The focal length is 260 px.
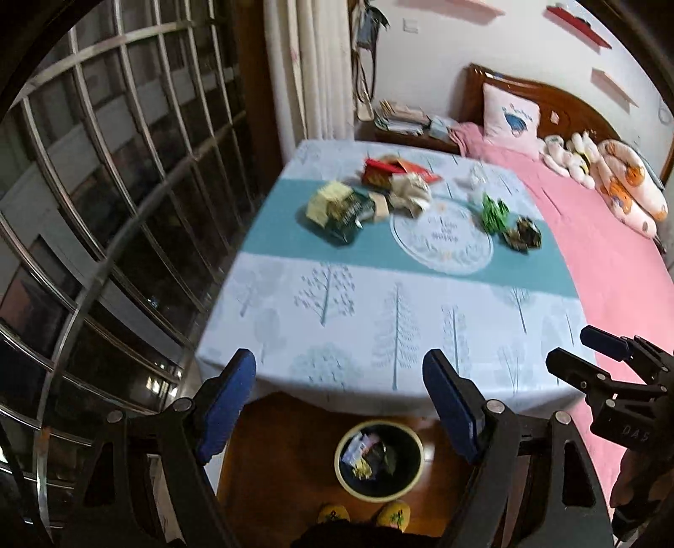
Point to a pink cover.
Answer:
(611, 253)

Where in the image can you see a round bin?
(379, 462)

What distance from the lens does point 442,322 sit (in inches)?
13.10

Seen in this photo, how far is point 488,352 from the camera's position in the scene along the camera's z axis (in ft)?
0.99

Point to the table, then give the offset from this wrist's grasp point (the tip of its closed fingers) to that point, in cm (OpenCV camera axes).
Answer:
[346,321], offset (1.4, 1.3, 20.8)

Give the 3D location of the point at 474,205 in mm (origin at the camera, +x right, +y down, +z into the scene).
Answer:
(300, -170, 484)

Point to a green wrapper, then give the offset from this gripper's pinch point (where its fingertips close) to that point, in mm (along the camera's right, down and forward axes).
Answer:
[495,213], offset (301, -168, 278)

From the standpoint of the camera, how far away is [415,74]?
105.0 centimetres

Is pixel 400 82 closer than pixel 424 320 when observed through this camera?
No

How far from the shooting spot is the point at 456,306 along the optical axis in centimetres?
34.6

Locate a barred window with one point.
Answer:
(105, 211)

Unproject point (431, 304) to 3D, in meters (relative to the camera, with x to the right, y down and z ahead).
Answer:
(0.137, 0.028, 0.350)

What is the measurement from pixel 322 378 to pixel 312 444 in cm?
64.6

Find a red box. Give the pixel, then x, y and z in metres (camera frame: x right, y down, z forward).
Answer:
(379,173), at (0.087, -0.220, 0.477)

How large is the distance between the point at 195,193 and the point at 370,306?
548mm

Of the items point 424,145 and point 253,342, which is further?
point 424,145

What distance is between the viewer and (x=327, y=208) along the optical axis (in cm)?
40.5

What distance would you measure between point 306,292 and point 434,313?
0.18 metres

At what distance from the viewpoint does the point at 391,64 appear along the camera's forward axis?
3.358 ft

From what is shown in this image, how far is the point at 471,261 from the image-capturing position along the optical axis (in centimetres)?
39.3

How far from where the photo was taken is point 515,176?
0.58 m

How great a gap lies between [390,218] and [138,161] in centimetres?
52.7

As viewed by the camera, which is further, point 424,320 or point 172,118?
point 172,118
